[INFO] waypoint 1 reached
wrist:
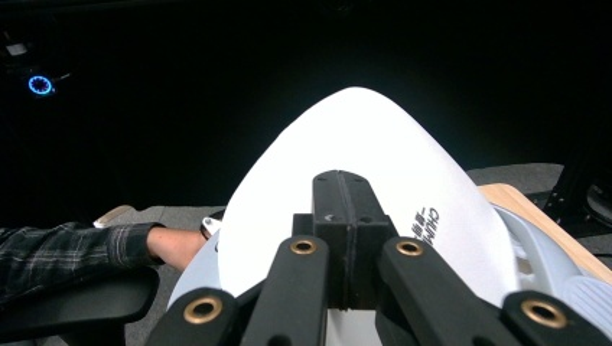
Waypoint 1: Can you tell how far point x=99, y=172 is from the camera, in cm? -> 128.6 cm.
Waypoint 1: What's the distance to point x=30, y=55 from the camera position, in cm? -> 96.1 cm.
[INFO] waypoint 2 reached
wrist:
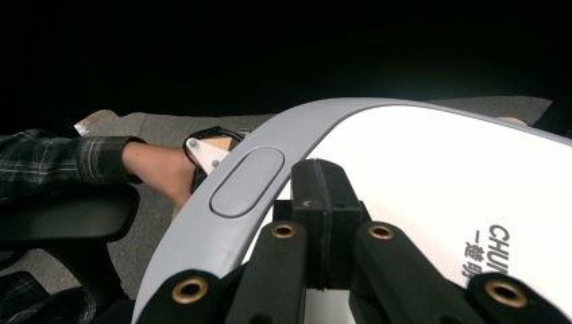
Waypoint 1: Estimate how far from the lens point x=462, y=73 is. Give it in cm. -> 119.7 cm.
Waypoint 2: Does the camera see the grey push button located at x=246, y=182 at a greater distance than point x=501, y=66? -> Nope.
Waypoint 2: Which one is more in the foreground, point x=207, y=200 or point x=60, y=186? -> Point x=207, y=200.
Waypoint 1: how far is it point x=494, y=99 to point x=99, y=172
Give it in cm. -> 165.1 cm.
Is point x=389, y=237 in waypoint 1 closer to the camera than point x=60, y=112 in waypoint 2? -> Yep.
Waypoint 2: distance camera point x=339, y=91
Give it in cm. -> 129.6 cm.
